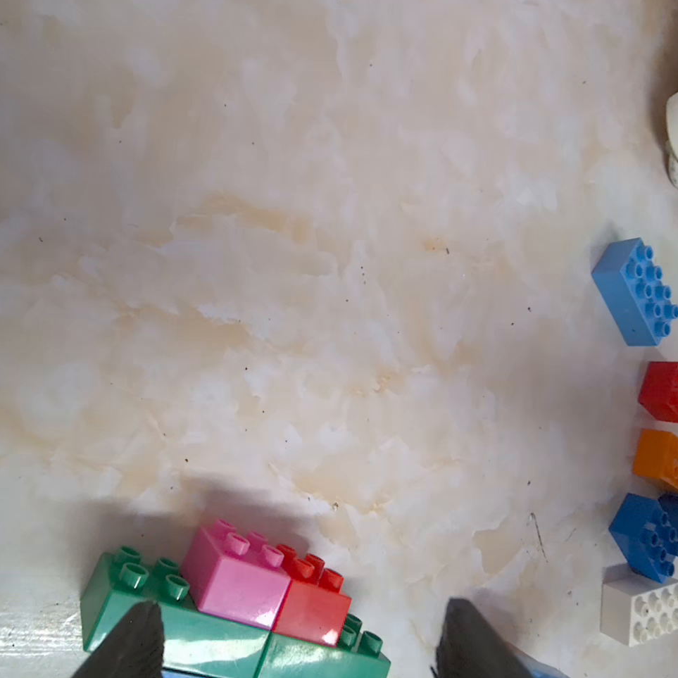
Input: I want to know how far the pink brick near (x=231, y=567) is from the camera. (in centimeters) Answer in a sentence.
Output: The range from the camera to the pink brick near (x=231, y=567) is 16.9 cm.
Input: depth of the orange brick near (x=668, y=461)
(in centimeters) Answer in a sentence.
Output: In camera coordinates, the orange brick near (x=668, y=461) has a depth of 32.7 cm.
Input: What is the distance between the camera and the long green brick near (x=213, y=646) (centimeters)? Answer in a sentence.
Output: Along the camera's viewing axis, the long green brick near (x=213, y=646) is 16.7 cm out.
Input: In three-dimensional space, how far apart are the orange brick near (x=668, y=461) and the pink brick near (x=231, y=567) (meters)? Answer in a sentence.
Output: The orange brick near (x=668, y=461) and the pink brick near (x=231, y=567) are 0.323 m apart.
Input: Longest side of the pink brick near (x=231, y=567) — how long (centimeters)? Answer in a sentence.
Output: The length of the pink brick near (x=231, y=567) is about 4.1 cm.
